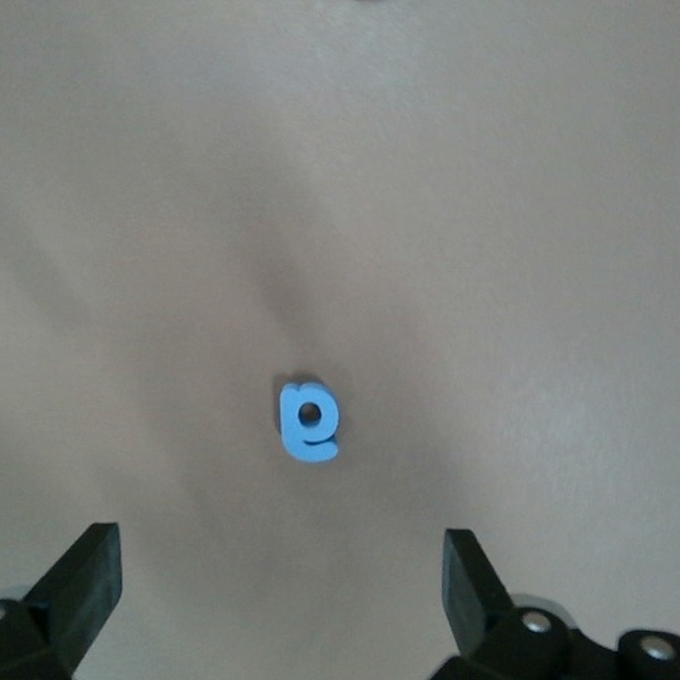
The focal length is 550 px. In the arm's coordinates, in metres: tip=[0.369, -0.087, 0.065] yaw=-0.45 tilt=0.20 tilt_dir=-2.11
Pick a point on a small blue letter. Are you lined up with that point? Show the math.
Small blue letter: pixel (308, 438)
Where the gripper would land: (295, 451)
Error right in the picture ≈ 0.006 m
Error up in the picture ≈ 0.006 m
Picture right, in the arm's axes = (cos(yaw), sin(yaw)) = (cos(-0.45), sin(-0.45)) = (0.900, -0.435)
Picture up, in the arm's axes = (-sin(yaw), cos(yaw)) = (0.435, 0.900)
Move = error right * picture right + error up * picture up = 0.006 * (0.900, -0.435) + 0.006 * (0.435, 0.900) = (0.008, 0.003) m
Target = tip + move = (0.369, -0.087) + (0.008, 0.003) = (0.377, -0.084) m
Length of the move = sqrt(0.008^2 + 0.003^2) = 0.009 m
Lined up (within 0.02 m)? 0.009 < 0.02, so yes
